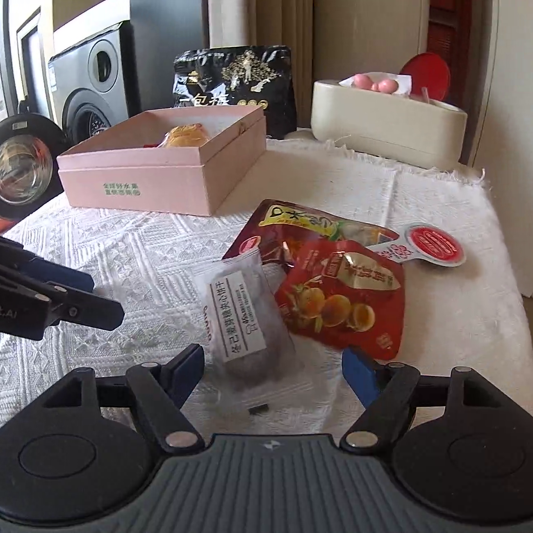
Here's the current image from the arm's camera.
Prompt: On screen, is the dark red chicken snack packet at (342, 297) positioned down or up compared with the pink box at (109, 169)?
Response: Down

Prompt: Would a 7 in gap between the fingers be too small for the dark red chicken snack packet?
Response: No

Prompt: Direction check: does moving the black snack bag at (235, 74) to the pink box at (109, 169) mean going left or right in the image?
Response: Left

